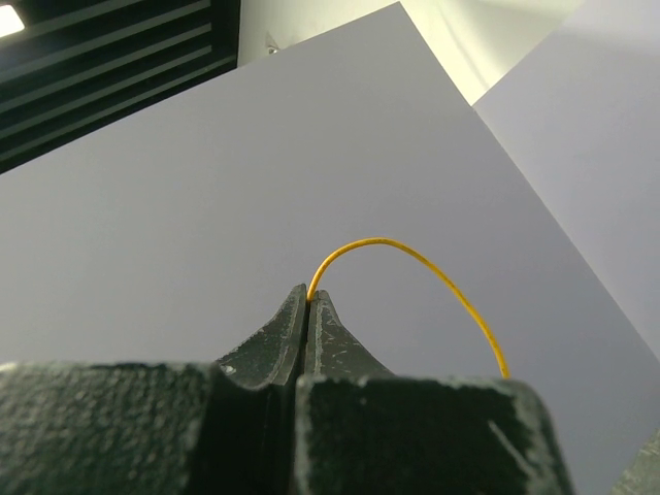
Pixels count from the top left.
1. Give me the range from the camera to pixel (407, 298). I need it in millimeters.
847
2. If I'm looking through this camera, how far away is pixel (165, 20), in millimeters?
1847
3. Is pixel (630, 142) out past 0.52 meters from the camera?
yes
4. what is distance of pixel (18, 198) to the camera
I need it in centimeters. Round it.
69
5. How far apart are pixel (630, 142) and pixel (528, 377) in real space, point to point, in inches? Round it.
21
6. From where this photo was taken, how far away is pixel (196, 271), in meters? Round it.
0.75
